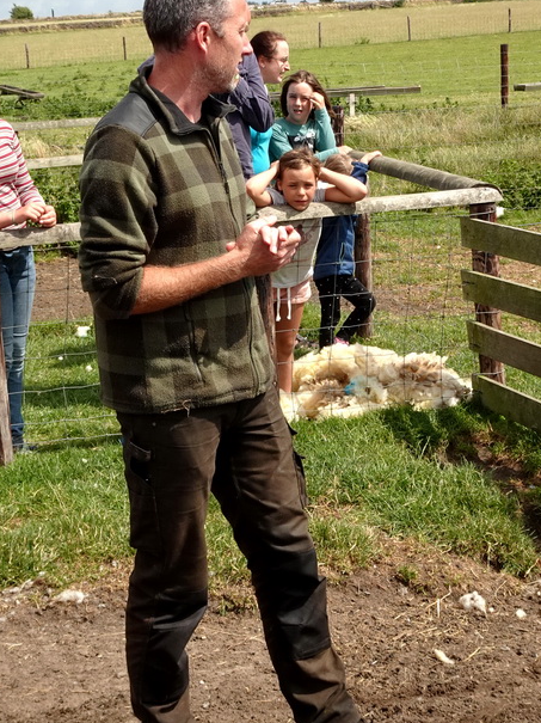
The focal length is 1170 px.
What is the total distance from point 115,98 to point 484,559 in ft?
99.9

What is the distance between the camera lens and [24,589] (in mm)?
5155

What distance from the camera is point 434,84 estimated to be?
1332 inches

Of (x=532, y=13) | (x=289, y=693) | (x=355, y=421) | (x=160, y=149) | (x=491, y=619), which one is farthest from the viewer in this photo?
(x=532, y=13)

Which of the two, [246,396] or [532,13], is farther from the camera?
[532,13]

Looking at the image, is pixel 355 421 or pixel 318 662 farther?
pixel 355 421

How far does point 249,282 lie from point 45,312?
7.39m

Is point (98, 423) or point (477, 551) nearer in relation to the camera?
point (477, 551)

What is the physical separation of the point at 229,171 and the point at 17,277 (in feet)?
10.5

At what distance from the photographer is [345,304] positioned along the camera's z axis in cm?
981

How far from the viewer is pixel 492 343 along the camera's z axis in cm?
672

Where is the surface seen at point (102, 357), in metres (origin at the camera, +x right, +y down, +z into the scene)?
(-0.49, -0.01, 3.38)

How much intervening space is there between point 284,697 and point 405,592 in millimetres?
1299

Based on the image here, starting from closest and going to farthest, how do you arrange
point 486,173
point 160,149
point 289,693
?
1. point 160,149
2. point 289,693
3. point 486,173

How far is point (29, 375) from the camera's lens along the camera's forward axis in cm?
848

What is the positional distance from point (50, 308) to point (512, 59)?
33.9 metres

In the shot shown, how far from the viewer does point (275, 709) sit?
13.8 ft

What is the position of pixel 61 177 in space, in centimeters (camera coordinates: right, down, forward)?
(-280, -246, 1559)

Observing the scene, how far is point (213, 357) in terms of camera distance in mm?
3325

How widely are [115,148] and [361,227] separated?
589cm

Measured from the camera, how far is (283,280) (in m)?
6.65

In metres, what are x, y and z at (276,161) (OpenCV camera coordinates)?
(0.03, -1.16, 6.80)

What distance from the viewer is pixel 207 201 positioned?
10.7 feet
